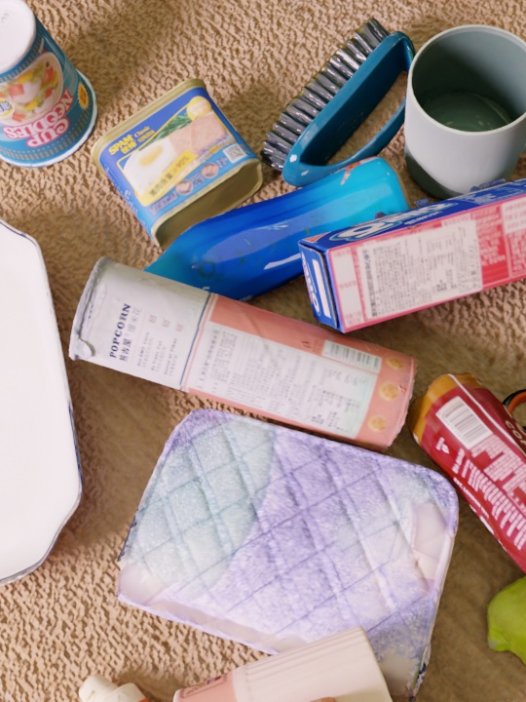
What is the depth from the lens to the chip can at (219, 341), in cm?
58.3
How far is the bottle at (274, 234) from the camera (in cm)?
63.1
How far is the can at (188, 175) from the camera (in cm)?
66.4
